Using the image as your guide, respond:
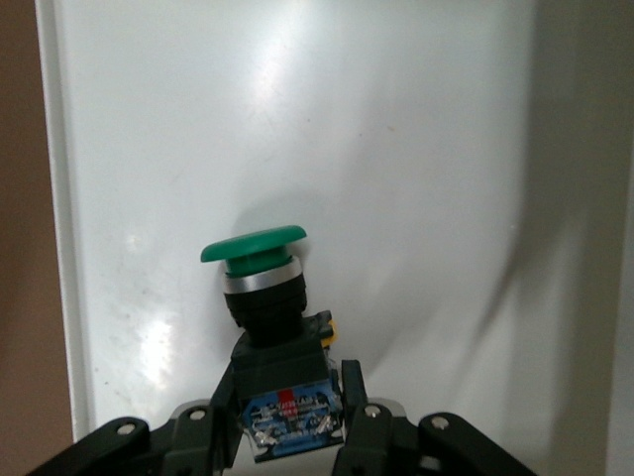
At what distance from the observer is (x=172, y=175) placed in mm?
157

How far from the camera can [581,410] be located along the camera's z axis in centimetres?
17.8

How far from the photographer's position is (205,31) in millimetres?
151

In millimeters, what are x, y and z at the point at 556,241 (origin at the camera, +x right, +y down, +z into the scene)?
(104, 1, 166)

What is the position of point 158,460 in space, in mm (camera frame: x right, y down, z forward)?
(-44, 60, 104)

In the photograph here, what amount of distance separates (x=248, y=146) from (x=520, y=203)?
4.65 inches

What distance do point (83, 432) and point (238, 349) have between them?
9.5 centimetres

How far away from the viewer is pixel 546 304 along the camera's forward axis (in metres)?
0.170

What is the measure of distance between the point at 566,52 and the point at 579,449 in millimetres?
180

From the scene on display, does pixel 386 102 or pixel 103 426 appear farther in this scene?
pixel 386 102

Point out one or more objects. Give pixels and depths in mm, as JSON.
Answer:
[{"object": "button", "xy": [262, 297], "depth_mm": 128}, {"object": "white drawer floor", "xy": [416, 149], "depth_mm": 160}]

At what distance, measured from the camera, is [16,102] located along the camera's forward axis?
14.9 centimetres

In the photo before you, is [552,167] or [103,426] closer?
[103,426]

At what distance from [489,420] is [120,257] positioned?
0.593 ft

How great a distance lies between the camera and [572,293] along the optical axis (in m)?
0.170

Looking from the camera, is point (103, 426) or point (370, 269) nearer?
point (103, 426)

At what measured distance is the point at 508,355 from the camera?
173 millimetres

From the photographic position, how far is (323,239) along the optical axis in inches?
6.42
